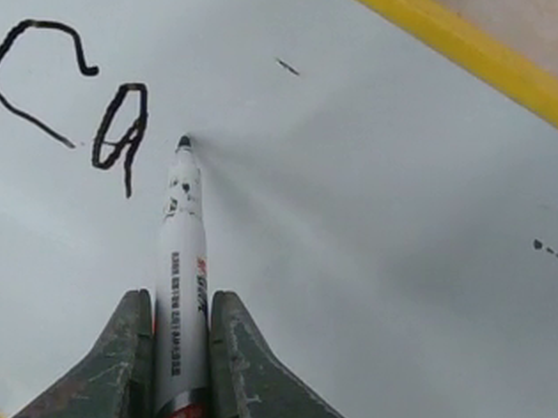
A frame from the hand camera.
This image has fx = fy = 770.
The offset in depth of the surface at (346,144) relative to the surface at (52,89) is -35 millimeters.
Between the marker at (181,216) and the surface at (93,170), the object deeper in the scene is the surface at (93,170).
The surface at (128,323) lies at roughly 114 millimeters from the camera.
